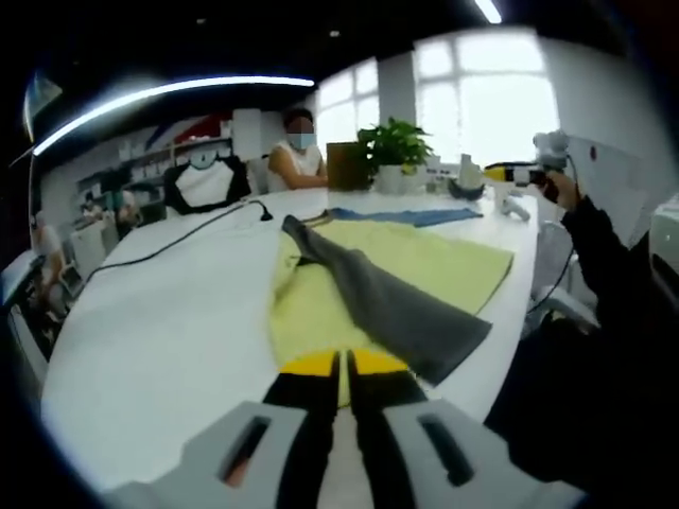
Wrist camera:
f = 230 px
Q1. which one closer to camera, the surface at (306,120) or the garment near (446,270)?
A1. The garment near (446,270), I think.

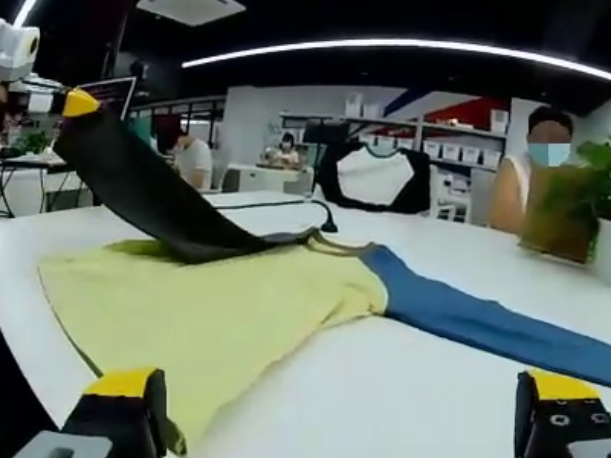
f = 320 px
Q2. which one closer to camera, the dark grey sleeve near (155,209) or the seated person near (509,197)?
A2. The dark grey sleeve, I think.

